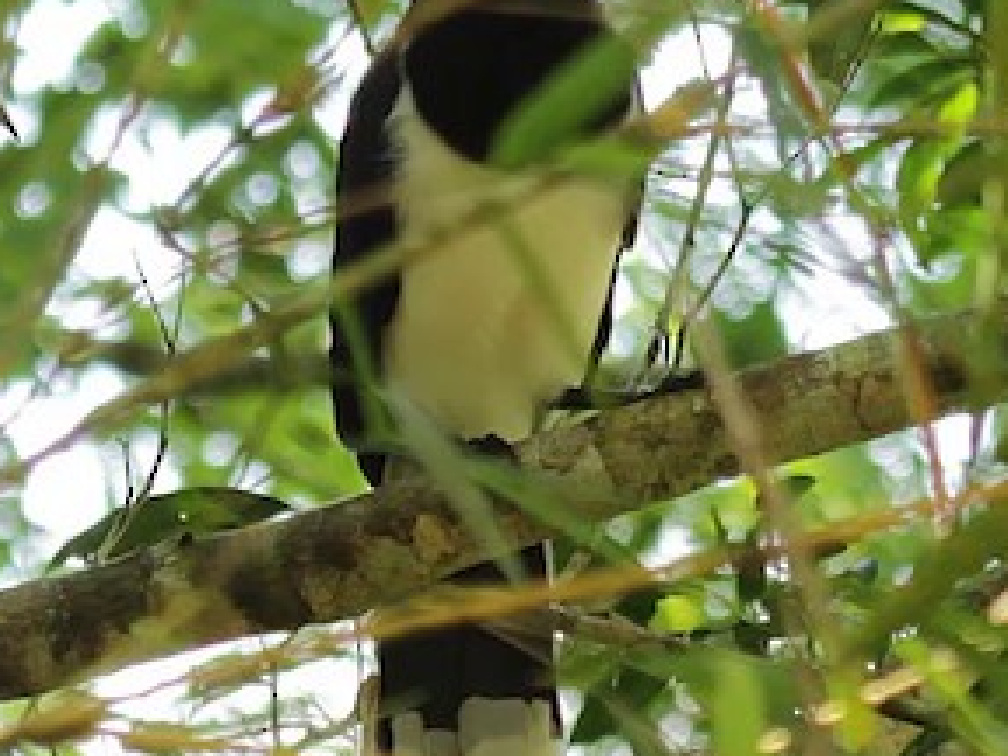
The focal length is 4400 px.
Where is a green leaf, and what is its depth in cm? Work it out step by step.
Location: (166, 523)
Opposite edges: (54, 551), (288, 505)
Span in pixels = sqrt((288 - 54)^2 + (551 - 505)^2) = 238 px
Real span: about 7.8 cm
Distance from the camera = focal length * real span / span in pixels = 4400 * 7.8 / 238 = 144.2 cm
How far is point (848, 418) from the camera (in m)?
1.327
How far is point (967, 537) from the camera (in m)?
0.992
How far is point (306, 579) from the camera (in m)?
1.346
